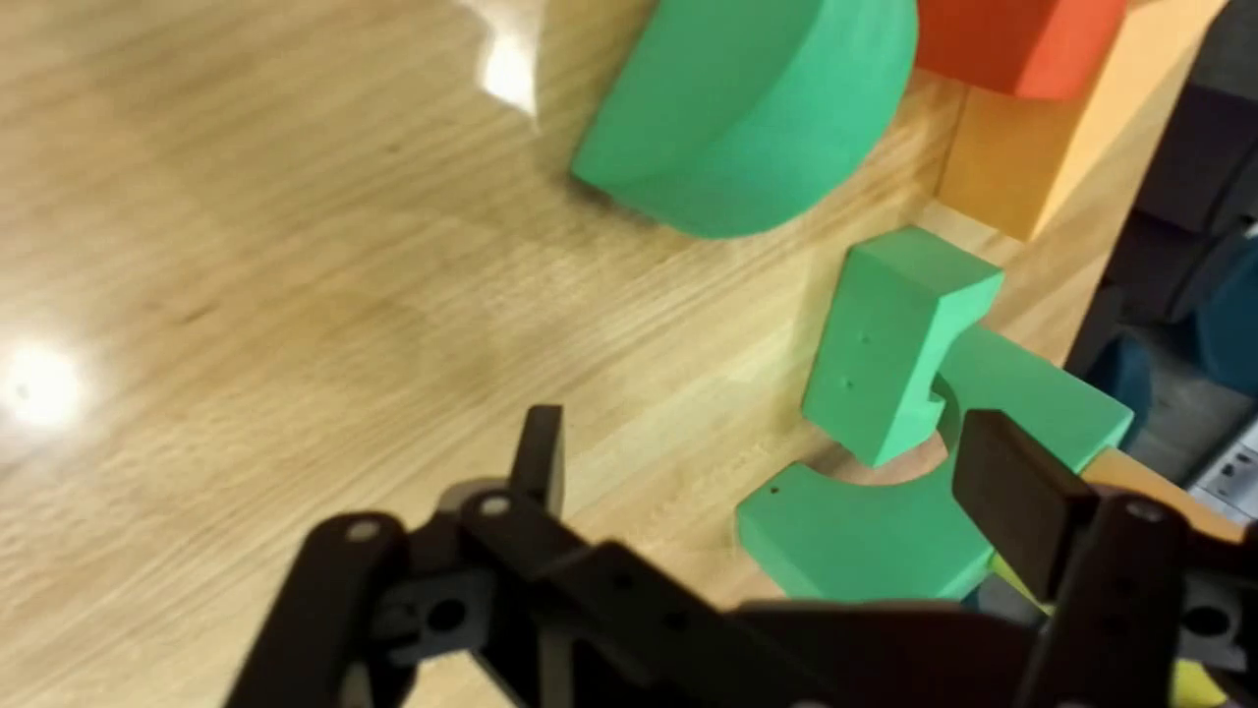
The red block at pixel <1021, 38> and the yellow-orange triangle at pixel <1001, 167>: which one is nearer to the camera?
The red block.
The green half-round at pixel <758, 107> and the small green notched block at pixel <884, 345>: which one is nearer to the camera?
The green half-round.
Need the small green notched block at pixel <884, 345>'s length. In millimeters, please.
Approx. 83 millimeters.
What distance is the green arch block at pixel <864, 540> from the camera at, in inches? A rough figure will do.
Approx. 11 inches.
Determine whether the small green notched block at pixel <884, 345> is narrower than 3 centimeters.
Nope.
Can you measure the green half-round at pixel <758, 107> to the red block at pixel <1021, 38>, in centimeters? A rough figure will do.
Approx. 9 centimeters.
